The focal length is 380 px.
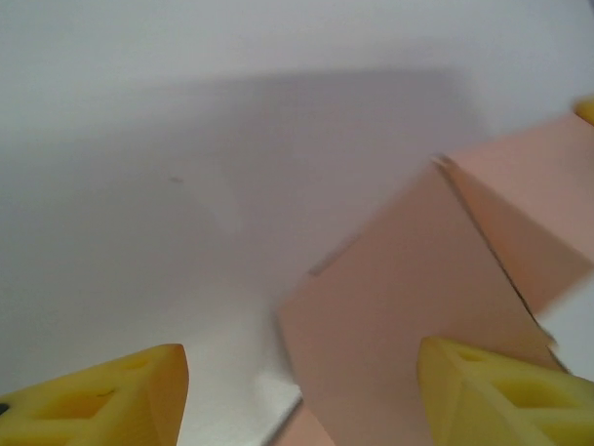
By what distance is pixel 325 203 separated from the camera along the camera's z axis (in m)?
0.201

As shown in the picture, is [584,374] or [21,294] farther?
[584,374]

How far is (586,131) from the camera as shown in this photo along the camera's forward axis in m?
0.122

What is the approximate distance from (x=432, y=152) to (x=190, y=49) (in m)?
0.170

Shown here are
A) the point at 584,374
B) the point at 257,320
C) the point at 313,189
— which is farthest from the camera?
the point at 584,374

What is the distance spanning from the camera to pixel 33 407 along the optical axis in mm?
64

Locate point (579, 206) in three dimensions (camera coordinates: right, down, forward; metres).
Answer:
(0.065, -0.004, 0.088)

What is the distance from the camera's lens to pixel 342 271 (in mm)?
126

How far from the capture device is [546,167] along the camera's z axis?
0.323 ft

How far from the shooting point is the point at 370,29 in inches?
10.07

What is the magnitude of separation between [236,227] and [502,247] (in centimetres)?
11.1

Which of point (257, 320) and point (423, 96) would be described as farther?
point (423, 96)

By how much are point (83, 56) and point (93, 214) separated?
65mm

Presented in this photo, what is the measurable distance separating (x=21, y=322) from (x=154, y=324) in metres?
0.042

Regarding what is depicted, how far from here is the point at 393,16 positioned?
0.275 metres

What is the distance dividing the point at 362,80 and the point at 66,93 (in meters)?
0.166

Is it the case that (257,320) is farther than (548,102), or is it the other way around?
(548,102)

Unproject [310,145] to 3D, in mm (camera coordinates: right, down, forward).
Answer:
(7, -41, 204)

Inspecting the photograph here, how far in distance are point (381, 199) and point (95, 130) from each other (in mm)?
152

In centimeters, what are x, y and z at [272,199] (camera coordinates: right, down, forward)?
(-1.2, -1.1, 18.3)

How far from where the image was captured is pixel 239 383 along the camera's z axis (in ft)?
0.507

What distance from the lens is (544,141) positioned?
4.31 inches

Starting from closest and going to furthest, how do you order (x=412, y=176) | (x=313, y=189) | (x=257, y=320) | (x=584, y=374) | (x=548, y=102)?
(x=257, y=320) < (x=313, y=189) < (x=412, y=176) < (x=584, y=374) < (x=548, y=102)
